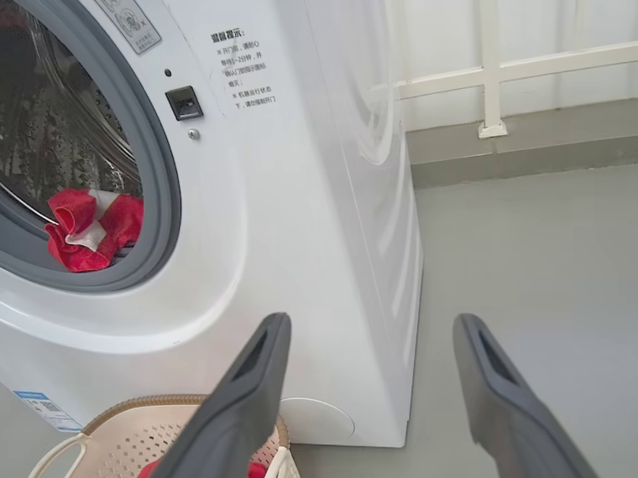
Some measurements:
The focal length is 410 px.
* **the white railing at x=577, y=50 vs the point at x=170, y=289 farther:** white railing at x=577, y=50
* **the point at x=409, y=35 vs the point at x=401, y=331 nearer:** point at x=401, y=331
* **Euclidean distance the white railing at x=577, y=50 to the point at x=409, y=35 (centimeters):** 42.9
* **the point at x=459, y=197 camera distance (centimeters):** 104.2
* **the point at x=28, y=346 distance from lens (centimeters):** 52.8
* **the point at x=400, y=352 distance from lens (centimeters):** 50.7
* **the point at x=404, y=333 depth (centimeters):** 54.4
